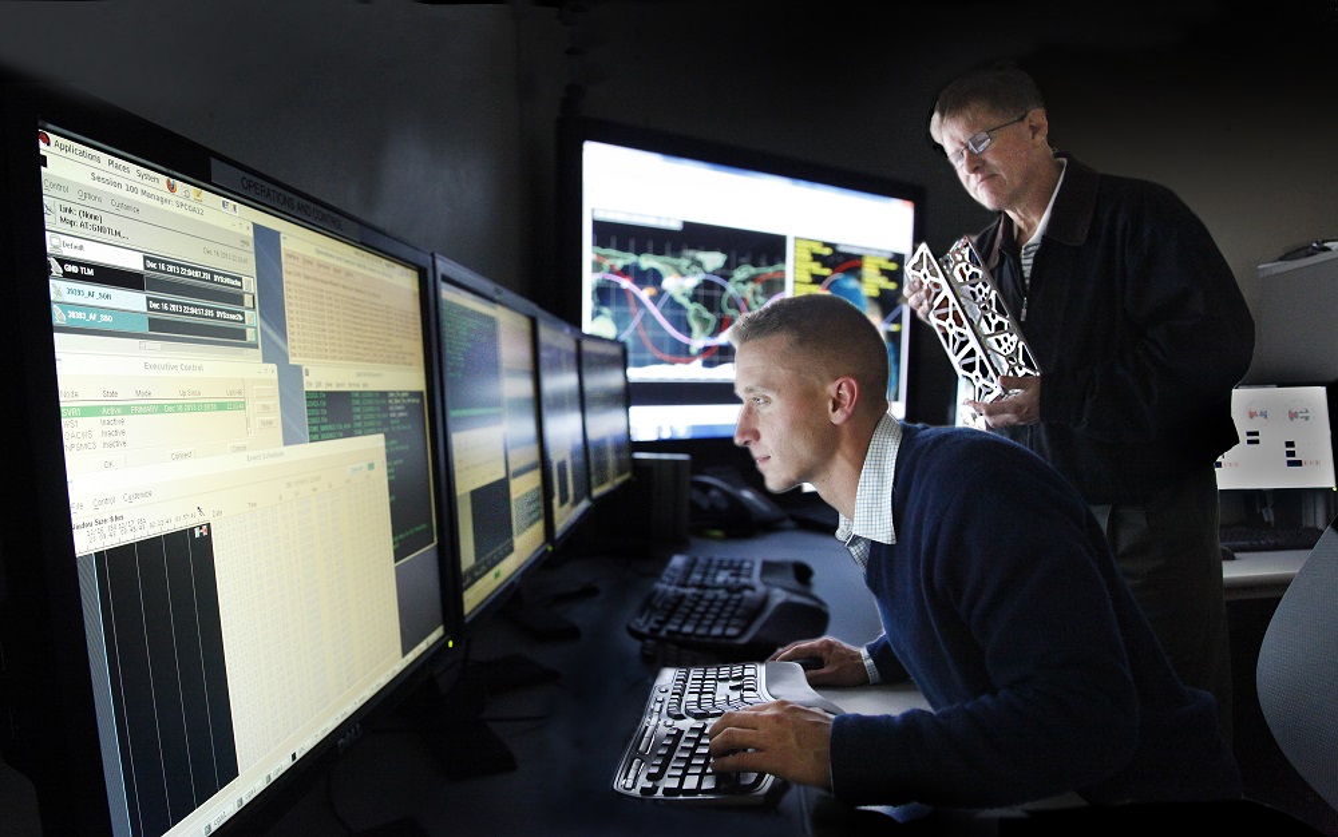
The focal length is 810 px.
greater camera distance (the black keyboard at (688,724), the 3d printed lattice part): 3d printed lattice part
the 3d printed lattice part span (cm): 28.0
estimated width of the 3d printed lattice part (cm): 11.9
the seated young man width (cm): 52.9
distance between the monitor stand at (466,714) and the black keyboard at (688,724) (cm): 31.0
